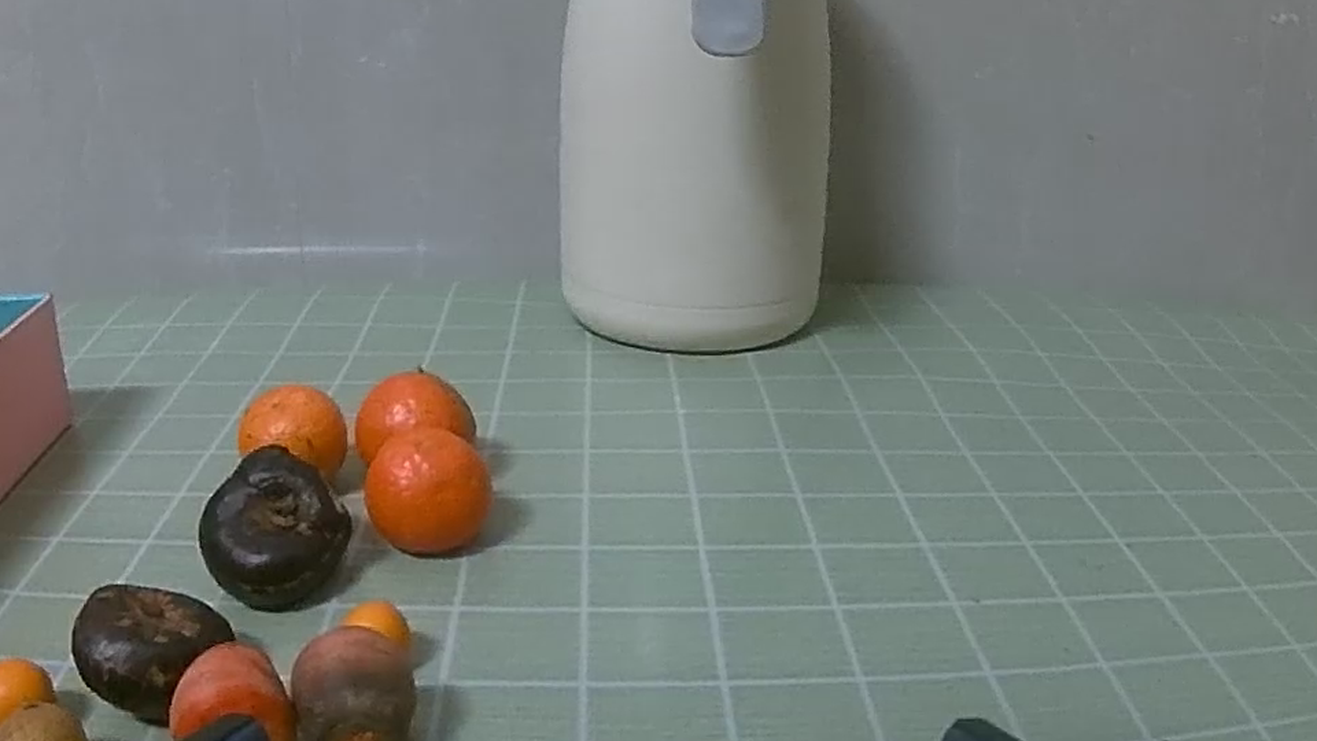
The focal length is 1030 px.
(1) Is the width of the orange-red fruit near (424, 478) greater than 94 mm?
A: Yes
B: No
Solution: B: No
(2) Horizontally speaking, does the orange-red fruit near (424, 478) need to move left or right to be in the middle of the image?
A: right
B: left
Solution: A: right
